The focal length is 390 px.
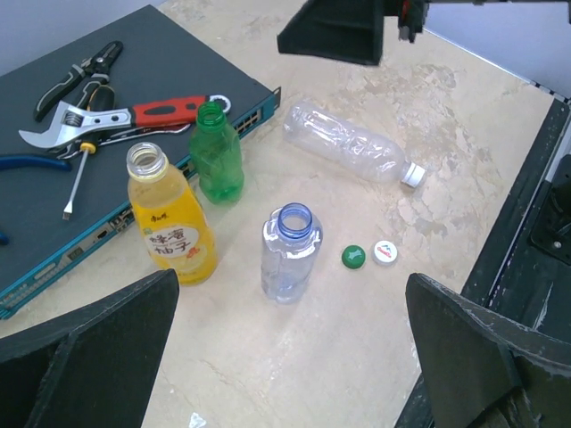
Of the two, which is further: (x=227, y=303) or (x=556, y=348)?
(x=227, y=303)

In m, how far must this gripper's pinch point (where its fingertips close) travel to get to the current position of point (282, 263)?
0.214

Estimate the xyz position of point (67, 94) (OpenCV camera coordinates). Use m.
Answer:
(-0.304, -0.166, 0.554)

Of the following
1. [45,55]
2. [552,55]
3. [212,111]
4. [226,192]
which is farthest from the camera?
[552,55]

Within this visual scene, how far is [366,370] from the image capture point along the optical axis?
1.443ft

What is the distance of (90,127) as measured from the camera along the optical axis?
49.5 centimetres

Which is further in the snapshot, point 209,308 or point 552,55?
point 552,55

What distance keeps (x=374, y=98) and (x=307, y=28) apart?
409 mm

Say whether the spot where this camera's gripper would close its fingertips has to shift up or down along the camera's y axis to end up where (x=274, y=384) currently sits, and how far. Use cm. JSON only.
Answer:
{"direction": "down", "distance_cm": 16.5}

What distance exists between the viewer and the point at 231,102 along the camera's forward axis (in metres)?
0.565

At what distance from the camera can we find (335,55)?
26.7cm

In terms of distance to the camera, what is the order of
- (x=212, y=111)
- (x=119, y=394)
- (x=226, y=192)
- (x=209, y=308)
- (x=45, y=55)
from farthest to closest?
(x=45, y=55)
(x=226, y=192)
(x=209, y=308)
(x=212, y=111)
(x=119, y=394)

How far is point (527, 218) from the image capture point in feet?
1.793

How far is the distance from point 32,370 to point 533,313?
1.818ft

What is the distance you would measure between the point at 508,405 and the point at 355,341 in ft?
1.319

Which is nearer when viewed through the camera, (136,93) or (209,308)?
(209,308)

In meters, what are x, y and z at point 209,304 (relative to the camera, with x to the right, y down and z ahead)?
(-0.091, 0.109, 0.468)

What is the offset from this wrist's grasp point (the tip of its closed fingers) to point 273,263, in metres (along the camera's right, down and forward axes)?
(-0.013, 0.023, 0.224)

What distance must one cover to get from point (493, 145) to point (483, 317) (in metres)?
0.612

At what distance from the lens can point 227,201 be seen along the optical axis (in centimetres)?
52.3

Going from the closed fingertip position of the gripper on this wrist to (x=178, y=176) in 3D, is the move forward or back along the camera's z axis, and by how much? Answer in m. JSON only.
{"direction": "forward", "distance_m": 0.195}

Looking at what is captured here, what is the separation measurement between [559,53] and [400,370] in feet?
2.142

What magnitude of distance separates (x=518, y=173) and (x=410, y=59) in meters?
0.286

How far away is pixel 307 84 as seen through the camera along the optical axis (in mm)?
654

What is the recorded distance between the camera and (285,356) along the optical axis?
443mm

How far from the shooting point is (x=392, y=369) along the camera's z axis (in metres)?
0.441

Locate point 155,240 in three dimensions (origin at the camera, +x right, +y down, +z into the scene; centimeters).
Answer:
(-12.3, 2.5, 37.5)
